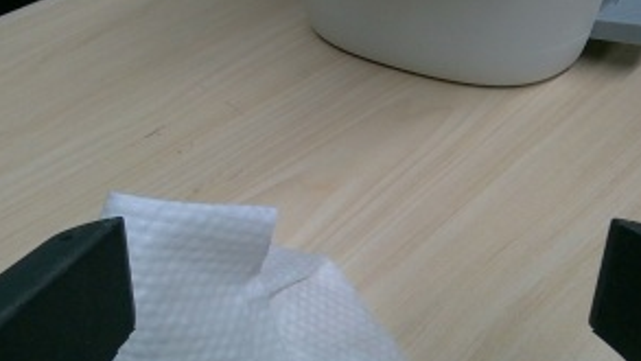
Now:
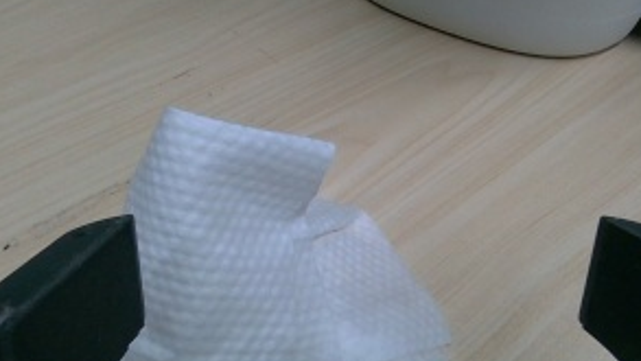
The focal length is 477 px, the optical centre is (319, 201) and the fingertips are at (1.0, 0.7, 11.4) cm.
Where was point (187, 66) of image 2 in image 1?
[157, 125]
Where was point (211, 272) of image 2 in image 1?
[164, 343]
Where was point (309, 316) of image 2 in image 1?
out of view
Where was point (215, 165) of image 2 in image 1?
[159, 242]
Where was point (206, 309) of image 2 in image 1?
out of view
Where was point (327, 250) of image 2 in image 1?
[290, 302]
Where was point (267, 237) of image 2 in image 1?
[220, 302]
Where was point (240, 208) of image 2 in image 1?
[190, 278]
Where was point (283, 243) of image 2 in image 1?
[237, 306]
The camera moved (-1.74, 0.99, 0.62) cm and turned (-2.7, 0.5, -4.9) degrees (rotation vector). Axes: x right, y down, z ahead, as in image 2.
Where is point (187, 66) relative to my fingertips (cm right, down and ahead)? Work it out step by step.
In image 1: (157, 125)
Lens distortion: small
Corrected for the turn = (157, 125) rotated by (2.7, -0.5, 4.9) degrees = (159, 88)
Disparity in x = 159 - 187 = -28 px
Pixels from centre = 159 - 319 = -160 px
Depth = (focal length · move right - pixels from centre · move ahead) / disparity = (477 · (-1.74) - (-160) · 0.62) / (-28) = (-829.98 - (-99.2)) / (-28) = -730.78 / (-28) = 26.1 cm
Right of the camera = (x - centre x) · depth / focal length = (187 - 319) · 26.1 / 477 = -7.2 cm
Down from the camera = (y - centre y) · depth / focal length = (66 - 201) · 26.1 / 477 = -7.4 cm
From the fingertips = (right, down, depth) - fingertips = (-7.2, -7.4, 26.1) - (1.0, 0.7, 11.4) = (-8.2, -8.1, 14.7) cm
Is that point where the fingertips would close? no
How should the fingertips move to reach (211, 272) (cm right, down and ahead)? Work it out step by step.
In image 1: (164, 343)
Lens distortion: small
Corrected for the turn = (164, 343) rotated by (2.7, -0.5, 4.9) degrees = (151, 306)
Disparity in x = 151 - 211 = -60 px
Pixels from centre = 151 - 319 = -168 px
Depth = (focal length · move right - pixels from centre · move ahead) / disparity = (477 · (-1.74) - (-168) · 0.62) / (-60) = (-829.98 - (-104.16)) / (-60) = -725.82 / (-60) = 12.1 cm
Right of the camera = (x - centre x) · depth / focal length = (211 - 319) · 12.1 / 477 = -2.7 cm
Down from the camera = (y - centre y) · depth / focal length = (272 - 201) · 12.1 / 477 = 1.8 cm
From the fingertips = (right, down, depth) - fingertips = (-2.7, 1.8, 12.1) - (1.0, 0.7, 11.4) = (-3.7, 1.1, 0.7) cm
Is that point where the fingertips would close? maybe
